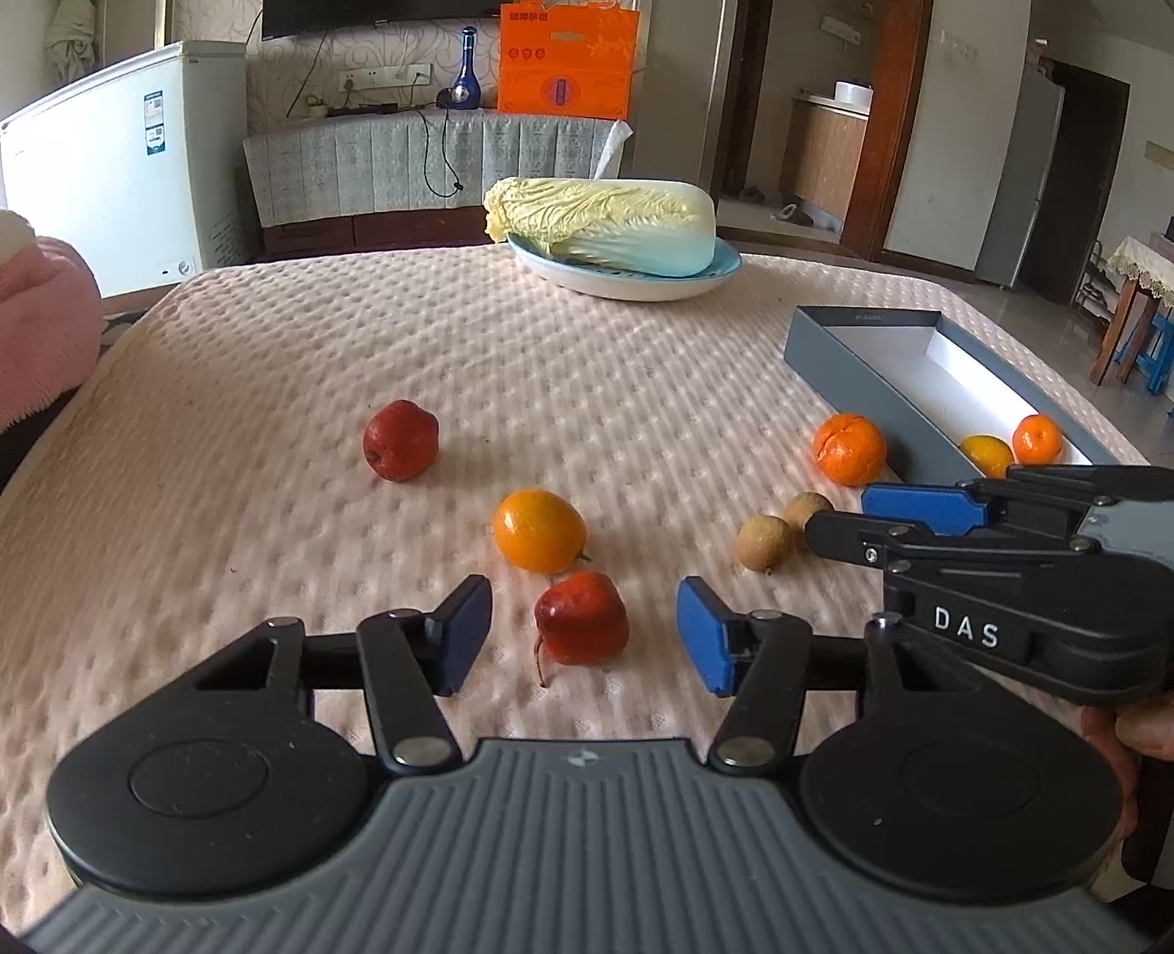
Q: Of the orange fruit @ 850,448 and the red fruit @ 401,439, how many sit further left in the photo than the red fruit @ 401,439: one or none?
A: None.
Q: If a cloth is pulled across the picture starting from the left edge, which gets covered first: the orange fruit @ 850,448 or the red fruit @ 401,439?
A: The red fruit.
